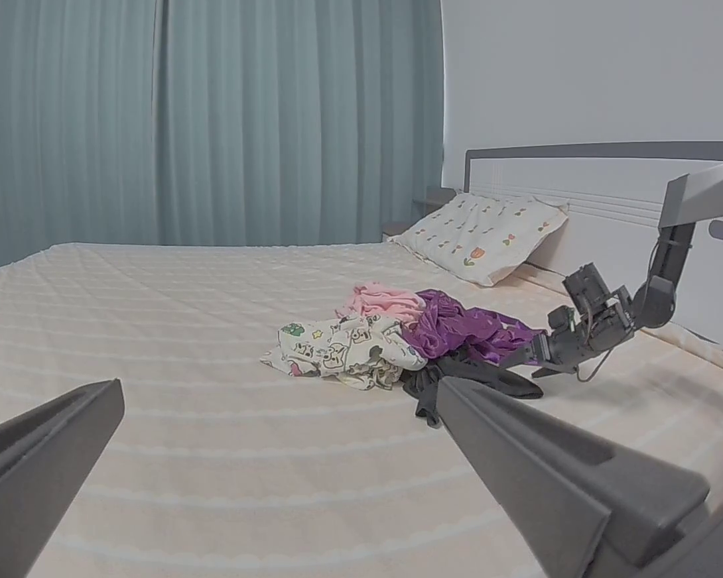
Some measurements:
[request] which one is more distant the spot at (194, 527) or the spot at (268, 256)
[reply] the spot at (268, 256)
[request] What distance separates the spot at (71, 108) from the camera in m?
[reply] 1.28 m
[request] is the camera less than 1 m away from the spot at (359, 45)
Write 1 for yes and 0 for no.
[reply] 0
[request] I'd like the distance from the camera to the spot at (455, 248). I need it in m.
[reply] 1.25 m
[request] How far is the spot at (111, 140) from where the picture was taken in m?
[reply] 1.42 m
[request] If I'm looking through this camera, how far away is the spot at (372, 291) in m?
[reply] 0.73 m
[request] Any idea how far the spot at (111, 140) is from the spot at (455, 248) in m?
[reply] 1.81 m
